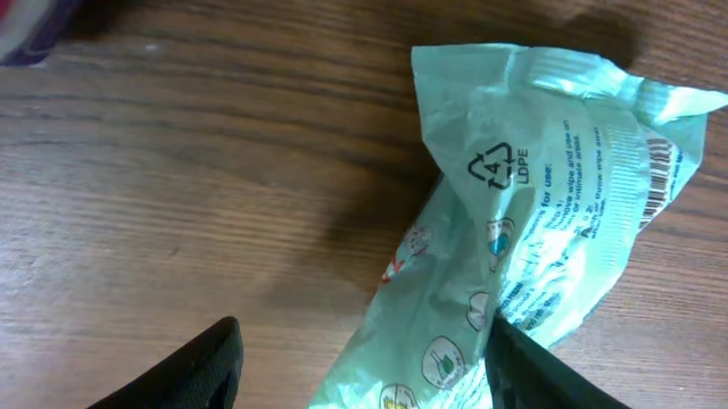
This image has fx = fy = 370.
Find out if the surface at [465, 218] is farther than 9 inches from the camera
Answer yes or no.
no
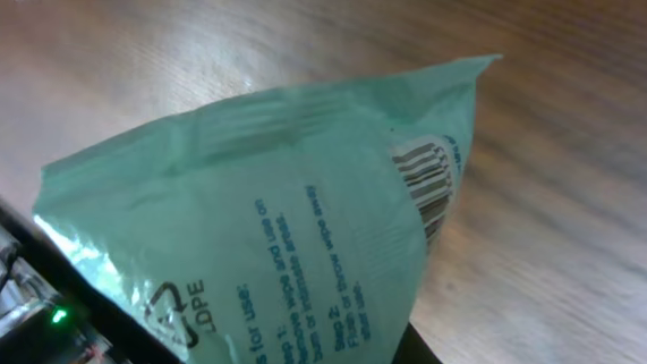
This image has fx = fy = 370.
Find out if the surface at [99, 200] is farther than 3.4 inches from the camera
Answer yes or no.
no
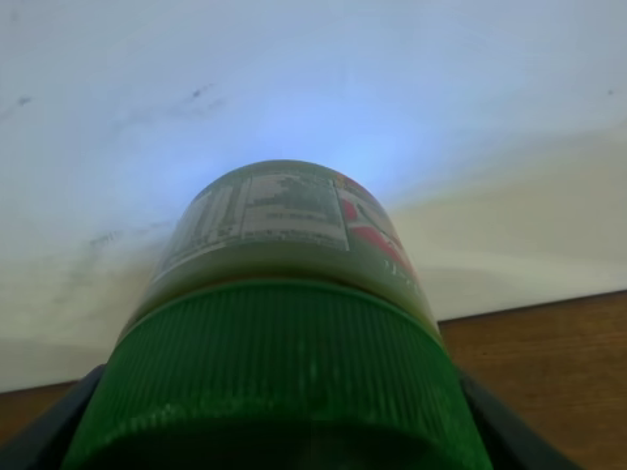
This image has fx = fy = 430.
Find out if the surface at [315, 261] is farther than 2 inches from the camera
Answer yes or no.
yes
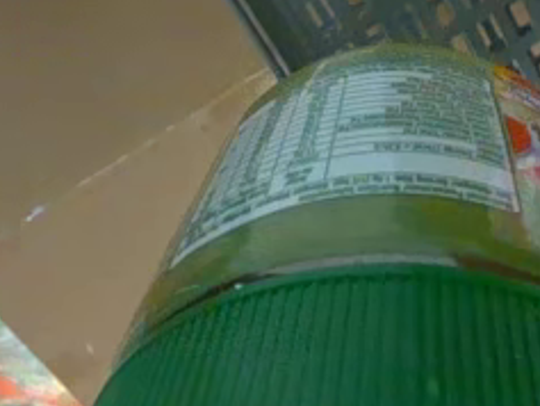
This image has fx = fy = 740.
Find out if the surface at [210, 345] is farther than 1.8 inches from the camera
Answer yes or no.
yes
